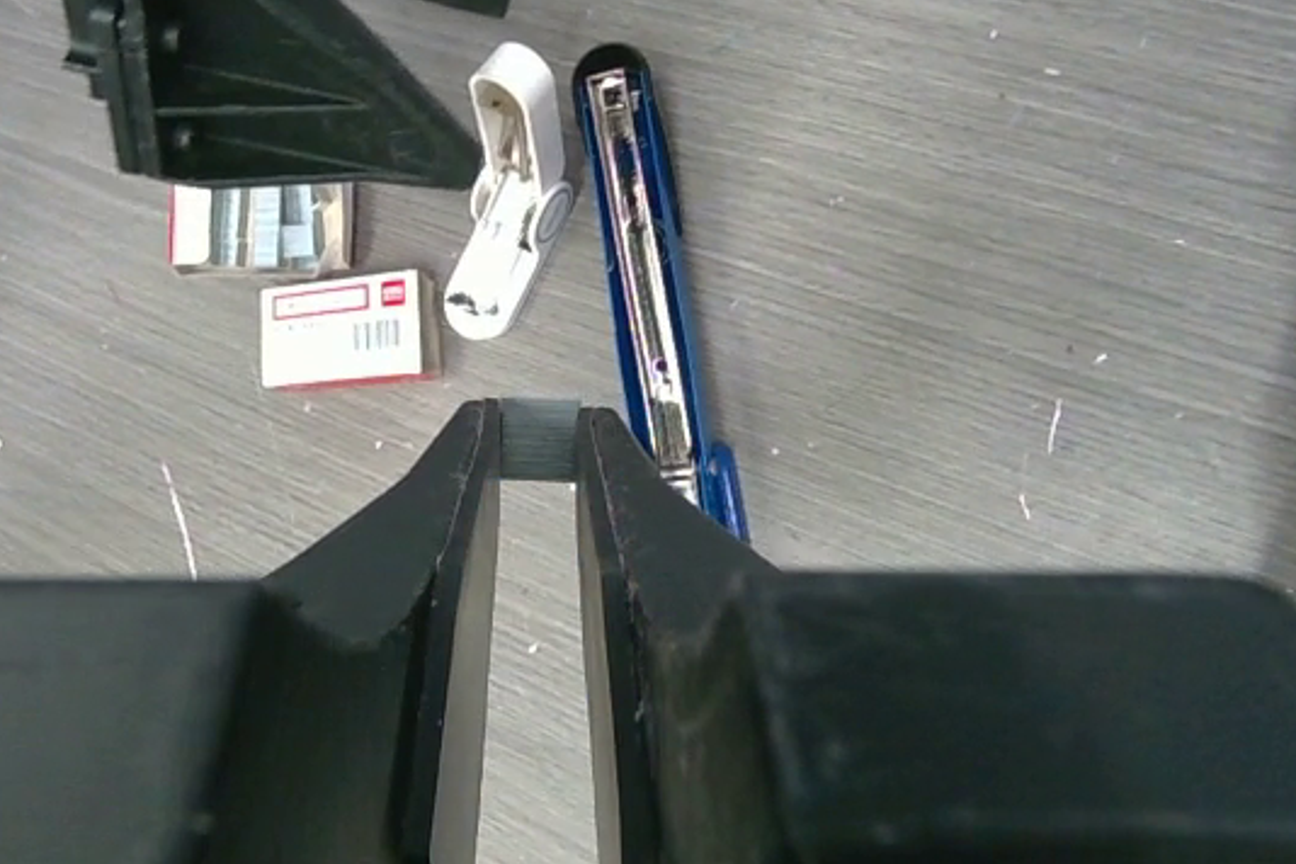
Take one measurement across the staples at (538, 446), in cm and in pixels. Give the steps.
Real size ≈ 1.3 cm
Endpoints: (538, 399), (538, 481)
Size in the image = 481 - 399 = 82 px
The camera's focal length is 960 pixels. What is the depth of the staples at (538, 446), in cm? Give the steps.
Distance = focal length × real size / size in the image = 960 × 1.3 / 82 = 15.2 cm
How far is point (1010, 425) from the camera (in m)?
0.297
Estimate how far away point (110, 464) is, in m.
0.406
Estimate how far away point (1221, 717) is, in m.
0.031
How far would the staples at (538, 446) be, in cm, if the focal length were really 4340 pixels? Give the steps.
Distance = focal length × real size / size in the image = 4340 × 1.3 / 82 = 68.8 cm
